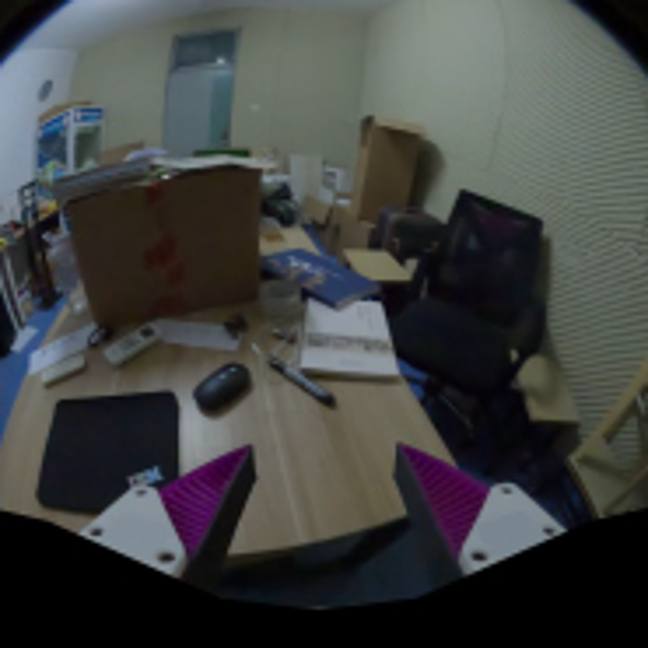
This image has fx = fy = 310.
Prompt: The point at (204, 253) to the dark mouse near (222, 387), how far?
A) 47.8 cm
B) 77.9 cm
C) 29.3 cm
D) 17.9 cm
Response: C

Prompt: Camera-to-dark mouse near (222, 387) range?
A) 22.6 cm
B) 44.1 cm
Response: B

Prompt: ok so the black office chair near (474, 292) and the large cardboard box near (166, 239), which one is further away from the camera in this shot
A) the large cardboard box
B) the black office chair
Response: B

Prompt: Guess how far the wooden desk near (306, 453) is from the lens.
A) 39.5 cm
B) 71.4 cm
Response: A

